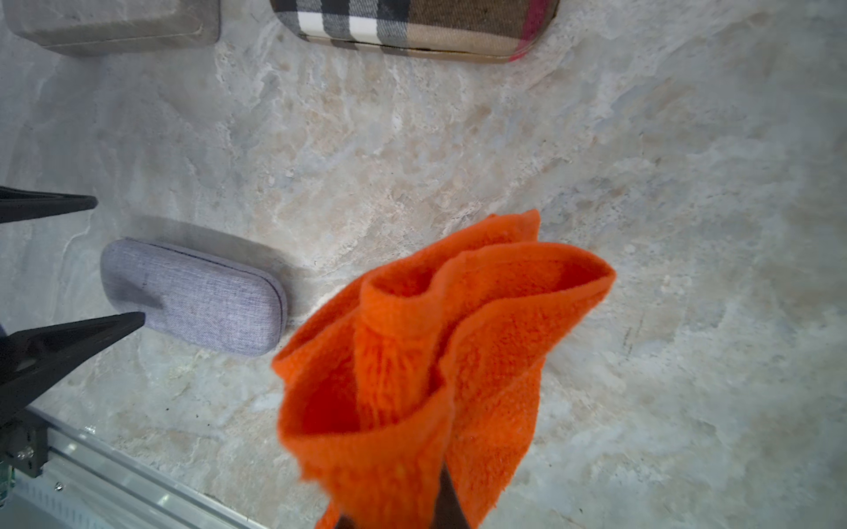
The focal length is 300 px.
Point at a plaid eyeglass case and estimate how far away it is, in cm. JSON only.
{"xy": [466, 30], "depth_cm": 15.1}
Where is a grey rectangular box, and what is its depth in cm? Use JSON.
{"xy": [72, 26], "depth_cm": 20.3}
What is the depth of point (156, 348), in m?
0.278
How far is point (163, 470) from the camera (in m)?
0.302
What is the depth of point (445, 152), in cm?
19.0
